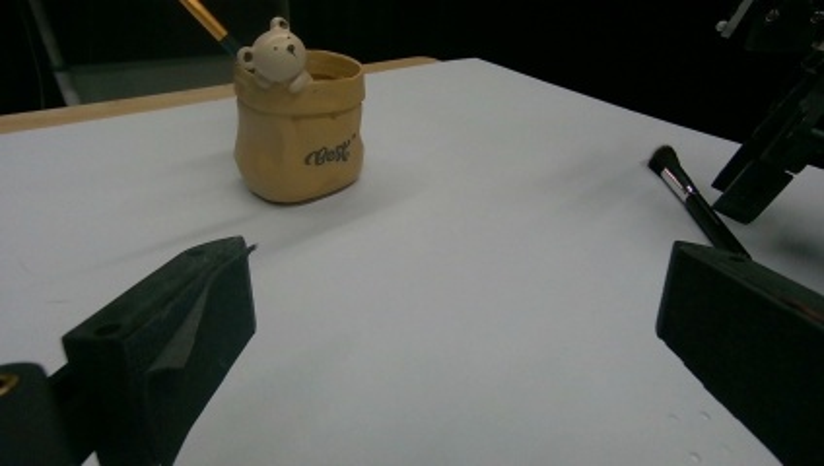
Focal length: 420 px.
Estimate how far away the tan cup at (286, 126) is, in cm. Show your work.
Real size ≈ 7.3 cm
Edges: (237, 128), (357, 125)
Size in the image = √((357 - 237)² + (128 - 125)²) = 120 px
Depth = focal length × real size / size in the image = 420 × 7.3 / 120 = 25.6 cm
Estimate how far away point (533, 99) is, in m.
0.502
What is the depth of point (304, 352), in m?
0.181
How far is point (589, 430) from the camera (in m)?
0.165
